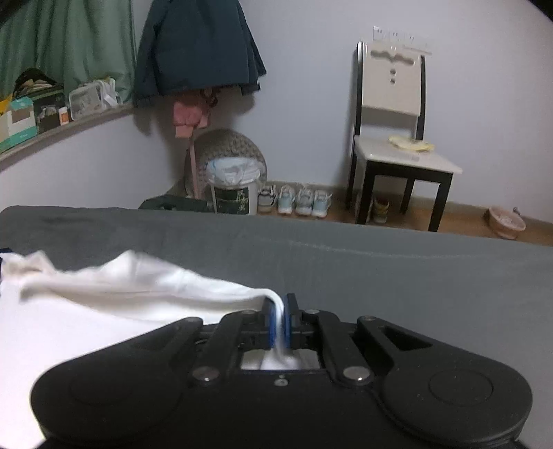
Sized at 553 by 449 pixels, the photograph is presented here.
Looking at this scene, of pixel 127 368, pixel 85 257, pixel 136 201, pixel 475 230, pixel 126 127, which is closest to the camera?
pixel 127 368

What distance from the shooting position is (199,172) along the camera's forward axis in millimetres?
1269

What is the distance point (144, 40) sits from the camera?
2.202 feet

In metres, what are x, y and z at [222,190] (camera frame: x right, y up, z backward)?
(-0.261, 0.217, -1.089)

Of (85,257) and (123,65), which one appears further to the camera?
(123,65)

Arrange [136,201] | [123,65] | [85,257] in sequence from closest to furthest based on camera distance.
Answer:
[85,257]
[123,65]
[136,201]

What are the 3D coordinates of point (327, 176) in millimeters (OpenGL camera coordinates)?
(253, 358, -1401)

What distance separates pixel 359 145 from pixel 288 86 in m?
0.511

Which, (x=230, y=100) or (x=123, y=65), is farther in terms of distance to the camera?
(x=230, y=100)

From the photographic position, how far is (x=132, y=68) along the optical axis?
756 mm

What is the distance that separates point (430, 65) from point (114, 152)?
1.597 meters

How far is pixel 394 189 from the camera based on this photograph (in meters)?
1.342

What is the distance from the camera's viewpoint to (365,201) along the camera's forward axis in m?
0.940

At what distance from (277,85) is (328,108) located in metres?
0.288

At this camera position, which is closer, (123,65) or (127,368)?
(127,368)

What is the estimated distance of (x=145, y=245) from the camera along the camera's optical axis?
28.2 cm

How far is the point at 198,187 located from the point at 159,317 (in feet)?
4.223

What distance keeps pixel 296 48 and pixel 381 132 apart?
0.622 metres

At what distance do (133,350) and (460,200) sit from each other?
1.790 m

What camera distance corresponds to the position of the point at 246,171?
3.529 feet

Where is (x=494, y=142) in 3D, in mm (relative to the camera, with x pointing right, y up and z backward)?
(1331, 616, -1128)

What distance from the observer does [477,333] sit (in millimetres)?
186

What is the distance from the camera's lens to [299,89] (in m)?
1.151
